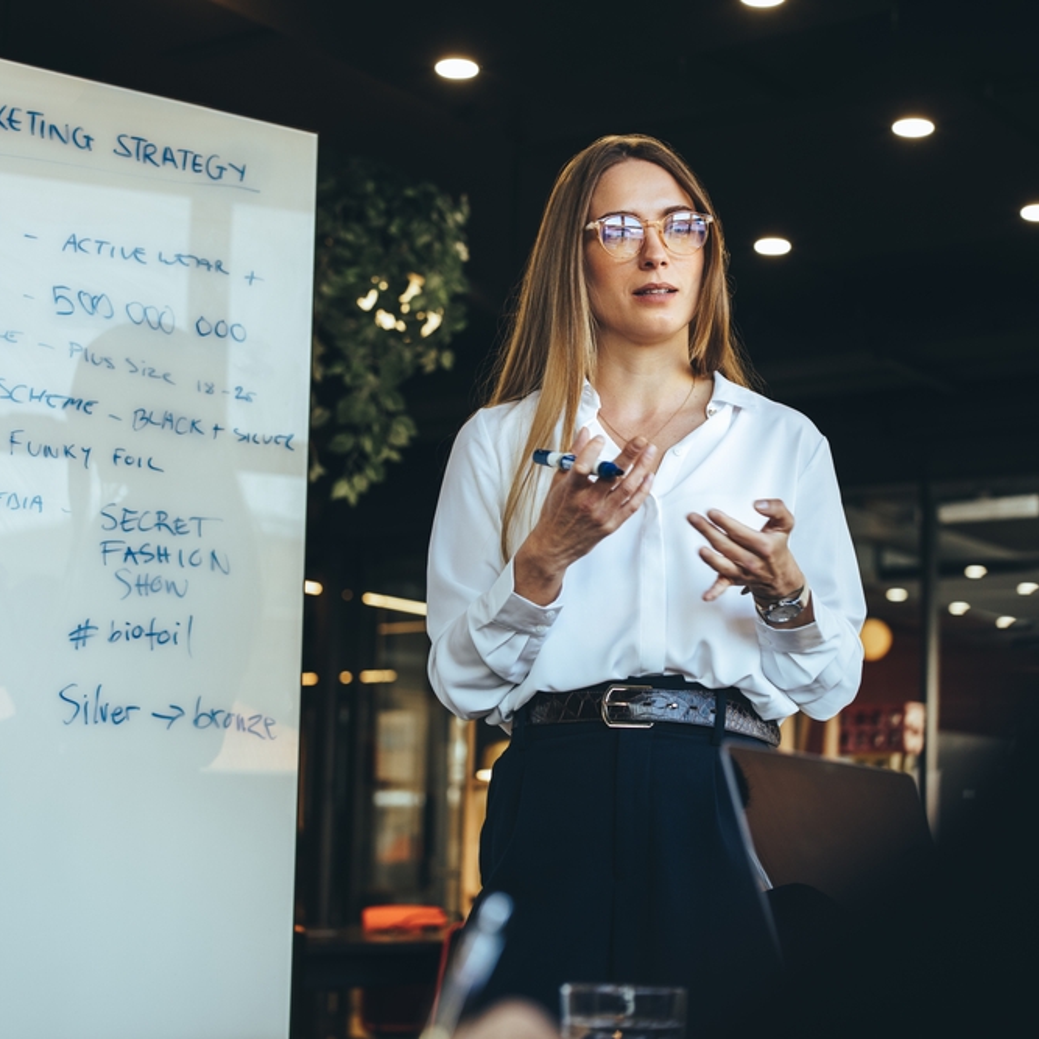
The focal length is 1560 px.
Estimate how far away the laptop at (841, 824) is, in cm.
94.4
